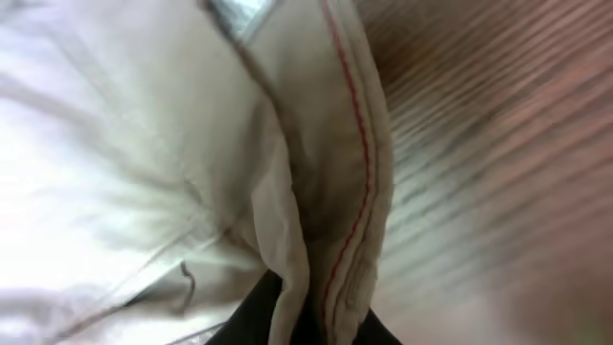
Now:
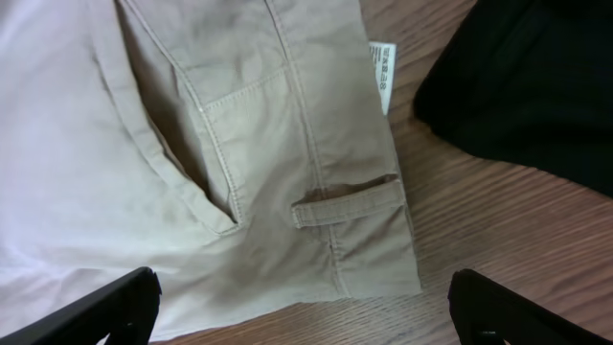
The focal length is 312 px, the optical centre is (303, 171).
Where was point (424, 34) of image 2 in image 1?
out of view
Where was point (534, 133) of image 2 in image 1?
out of view
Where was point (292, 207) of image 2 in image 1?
out of view
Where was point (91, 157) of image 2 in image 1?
out of view
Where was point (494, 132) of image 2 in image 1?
out of view
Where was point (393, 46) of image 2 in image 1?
out of view
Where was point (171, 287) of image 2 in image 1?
out of view
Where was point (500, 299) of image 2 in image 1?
on the gripper
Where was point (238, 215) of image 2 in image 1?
out of view
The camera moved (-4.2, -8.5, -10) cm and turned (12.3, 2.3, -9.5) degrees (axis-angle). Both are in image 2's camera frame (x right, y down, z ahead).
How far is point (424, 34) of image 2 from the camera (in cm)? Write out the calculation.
In image 1: out of view, so can't triangulate
Estimated depth: about 17.4 cm
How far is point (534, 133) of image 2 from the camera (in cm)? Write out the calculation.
In image 1: out of view, so can't triangulate
Estimated depth: about 16.8 cm
